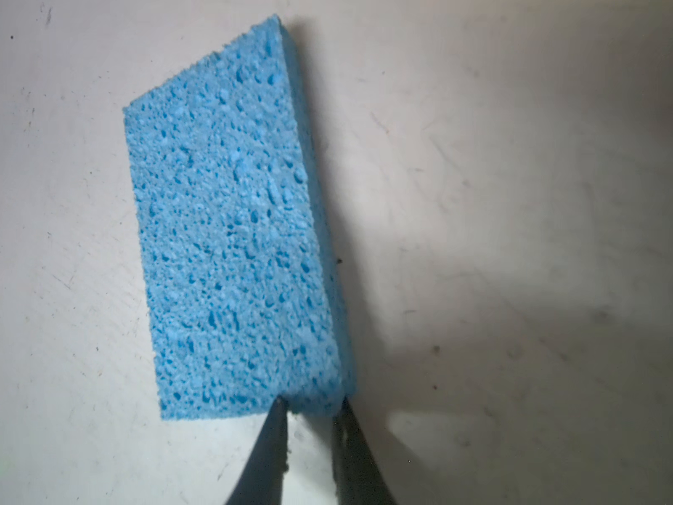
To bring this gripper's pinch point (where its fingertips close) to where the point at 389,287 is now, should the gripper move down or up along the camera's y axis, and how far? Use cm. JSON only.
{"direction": "up", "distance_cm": 3.9}

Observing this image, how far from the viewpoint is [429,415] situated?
0.090 metres

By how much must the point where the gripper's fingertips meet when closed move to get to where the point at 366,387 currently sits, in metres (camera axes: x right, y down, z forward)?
(0.019, -0.007, 0.001)

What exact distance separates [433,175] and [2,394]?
264 mm

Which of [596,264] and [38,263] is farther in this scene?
[38,263]

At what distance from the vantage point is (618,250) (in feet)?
0.256

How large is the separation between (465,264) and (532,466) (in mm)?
53

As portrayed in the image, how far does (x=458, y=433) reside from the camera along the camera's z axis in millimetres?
88

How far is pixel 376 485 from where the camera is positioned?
0.063 metres

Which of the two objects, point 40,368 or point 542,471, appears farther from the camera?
point 40,368

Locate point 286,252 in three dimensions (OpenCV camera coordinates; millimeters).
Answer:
(-16, 0, 88)

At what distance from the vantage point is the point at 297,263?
0.281 feet

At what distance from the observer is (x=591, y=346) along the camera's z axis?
7.9cm

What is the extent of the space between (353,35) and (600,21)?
0.066 meters

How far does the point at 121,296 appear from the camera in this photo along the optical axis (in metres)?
0.127

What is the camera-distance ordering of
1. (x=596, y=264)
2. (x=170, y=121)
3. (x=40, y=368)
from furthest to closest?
(x=40, y=368) > (x=170, y=121) > (x=596, y=264)

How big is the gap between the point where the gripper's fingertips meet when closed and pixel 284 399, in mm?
12

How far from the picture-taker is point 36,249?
0.149 meters

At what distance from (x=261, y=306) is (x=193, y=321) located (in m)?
0.030

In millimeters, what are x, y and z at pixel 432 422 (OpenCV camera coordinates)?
(29, 48, 90)

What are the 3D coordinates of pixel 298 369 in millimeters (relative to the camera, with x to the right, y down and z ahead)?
(-12, 33, 86)

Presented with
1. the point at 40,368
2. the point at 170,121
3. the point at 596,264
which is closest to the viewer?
the point at 596,264

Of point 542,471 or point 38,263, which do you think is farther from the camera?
point 38,263

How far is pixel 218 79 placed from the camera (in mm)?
96

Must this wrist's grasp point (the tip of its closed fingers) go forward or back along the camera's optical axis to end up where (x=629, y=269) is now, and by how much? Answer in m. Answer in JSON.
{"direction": "back", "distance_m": 0.017}

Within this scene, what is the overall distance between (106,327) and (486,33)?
189mm

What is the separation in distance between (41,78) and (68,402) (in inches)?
6.91
